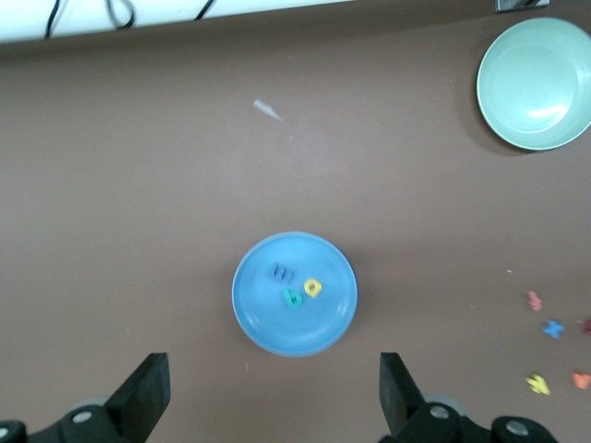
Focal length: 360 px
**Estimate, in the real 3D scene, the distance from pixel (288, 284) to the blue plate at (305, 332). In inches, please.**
3.3 in

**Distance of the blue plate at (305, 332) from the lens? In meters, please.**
0.584 m

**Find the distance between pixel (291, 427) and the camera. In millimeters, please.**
604 mm

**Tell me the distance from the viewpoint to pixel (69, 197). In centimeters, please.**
56.9 cm

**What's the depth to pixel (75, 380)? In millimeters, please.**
593 mm

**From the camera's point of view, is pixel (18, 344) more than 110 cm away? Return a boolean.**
False

